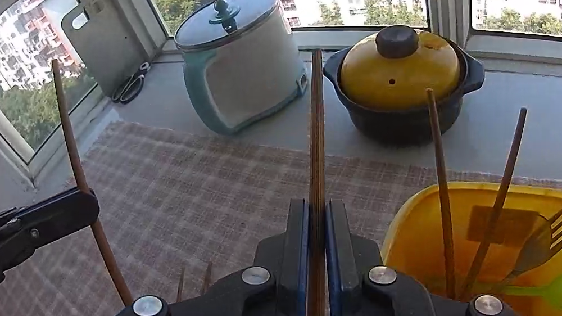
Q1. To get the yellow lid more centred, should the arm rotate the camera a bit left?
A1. No.

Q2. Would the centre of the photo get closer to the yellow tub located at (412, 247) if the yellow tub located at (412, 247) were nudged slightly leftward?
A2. Yes.

